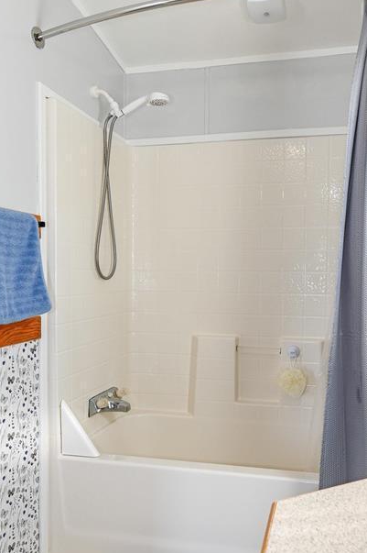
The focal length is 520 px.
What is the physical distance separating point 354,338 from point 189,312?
141 centimetres

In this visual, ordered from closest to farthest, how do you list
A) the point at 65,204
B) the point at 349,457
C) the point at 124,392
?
the point at 349,457
the point at 65,204
the point at 124,392

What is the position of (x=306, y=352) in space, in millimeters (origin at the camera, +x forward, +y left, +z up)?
(2888, -681, -421)

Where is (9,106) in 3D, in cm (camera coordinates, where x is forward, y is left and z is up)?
(186, 63, 61)

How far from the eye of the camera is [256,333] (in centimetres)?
297

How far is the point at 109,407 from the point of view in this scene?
8.42 feet

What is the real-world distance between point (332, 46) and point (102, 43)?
4.07 feet

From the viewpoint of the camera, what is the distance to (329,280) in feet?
9.39

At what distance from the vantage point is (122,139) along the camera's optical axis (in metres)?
3.03

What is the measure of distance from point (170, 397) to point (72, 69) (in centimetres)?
187

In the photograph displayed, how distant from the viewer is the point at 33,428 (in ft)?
6.70

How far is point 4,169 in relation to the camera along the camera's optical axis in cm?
184

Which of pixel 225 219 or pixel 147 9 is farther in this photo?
pixel 225 219

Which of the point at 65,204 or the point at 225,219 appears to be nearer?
the point at 65,204

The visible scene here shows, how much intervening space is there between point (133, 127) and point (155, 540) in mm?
2230

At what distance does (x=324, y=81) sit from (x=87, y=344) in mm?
1909

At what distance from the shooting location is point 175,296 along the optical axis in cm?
310

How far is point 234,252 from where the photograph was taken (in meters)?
3.01

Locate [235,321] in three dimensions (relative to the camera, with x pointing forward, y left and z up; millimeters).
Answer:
(3004, -302, -259)

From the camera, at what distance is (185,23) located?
255 cm

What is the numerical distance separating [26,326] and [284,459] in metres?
1.62

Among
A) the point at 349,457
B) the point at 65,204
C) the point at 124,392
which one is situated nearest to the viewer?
the point at 349,457
